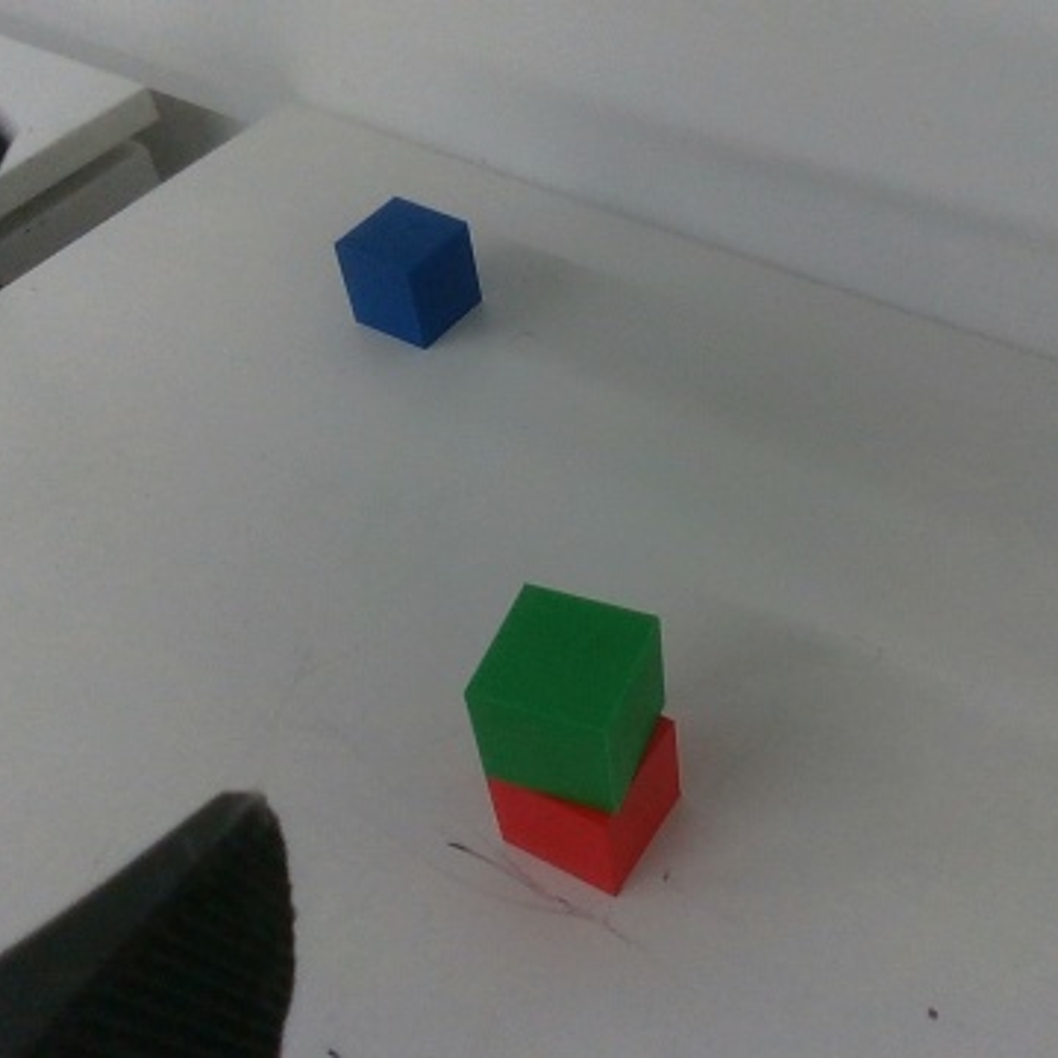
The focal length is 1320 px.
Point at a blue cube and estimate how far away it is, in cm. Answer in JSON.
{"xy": [404, 254], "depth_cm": 68.4}
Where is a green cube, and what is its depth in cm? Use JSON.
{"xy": [568, 680], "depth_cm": 41.9}
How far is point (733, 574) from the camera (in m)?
0.584
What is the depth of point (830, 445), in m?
0.635
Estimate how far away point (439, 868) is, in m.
0.495
